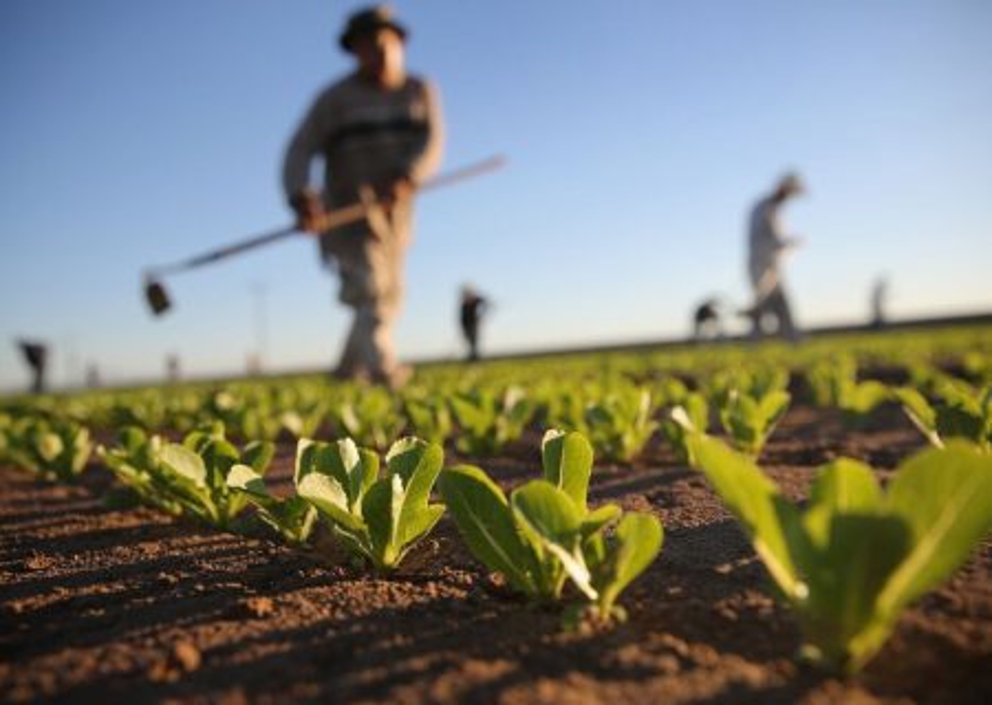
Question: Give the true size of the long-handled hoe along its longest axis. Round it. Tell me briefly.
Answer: 1.6 meters or so.

